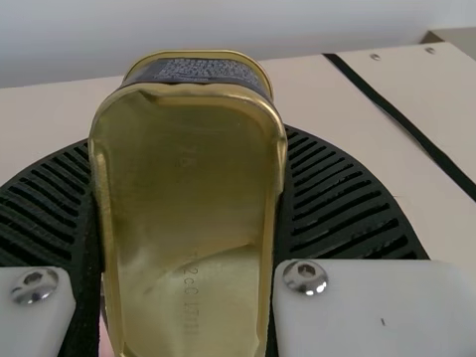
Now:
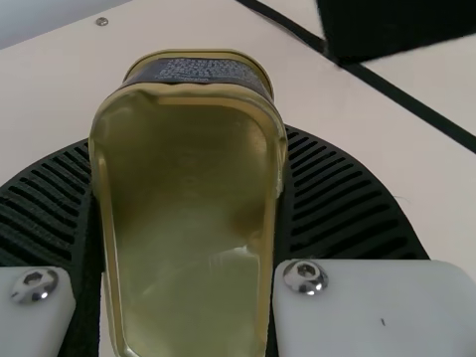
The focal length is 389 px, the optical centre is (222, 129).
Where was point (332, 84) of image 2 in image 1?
[456, 210]
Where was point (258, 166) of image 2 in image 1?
moved
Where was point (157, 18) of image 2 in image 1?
[279, 86]
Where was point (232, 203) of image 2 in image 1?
moved
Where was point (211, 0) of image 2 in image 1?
[334, 82]
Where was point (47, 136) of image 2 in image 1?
hidden
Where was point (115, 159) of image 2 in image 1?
moved
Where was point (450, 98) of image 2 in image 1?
out of view
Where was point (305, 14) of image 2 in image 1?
[429, 123]
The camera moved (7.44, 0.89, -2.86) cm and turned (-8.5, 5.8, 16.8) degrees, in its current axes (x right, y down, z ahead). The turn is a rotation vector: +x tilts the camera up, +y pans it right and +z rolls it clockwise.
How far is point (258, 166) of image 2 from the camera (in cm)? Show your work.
In image 1: it moved, so can't triangulate
Estimated depth ≈ 10.0 cm
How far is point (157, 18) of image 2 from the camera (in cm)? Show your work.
In image 1: (279, 86)
Lens distortion: small
Without the rotation = (279, 86) rotated by (8.5, -5.8, -16.8) degrees = (217, 18)
Parallax in x = 217 − 157 = 60 px
Pixels from centre = 217 − 222 = -5 px
Depth = (focal length × move right − pixels from centre × move ahead) / parallax = (389 × 7.44 − (-5) × (-2.86)) / 60 = (2894.16 − 14.3) / 60 = 2879.86 / 60 = 48.0 cm
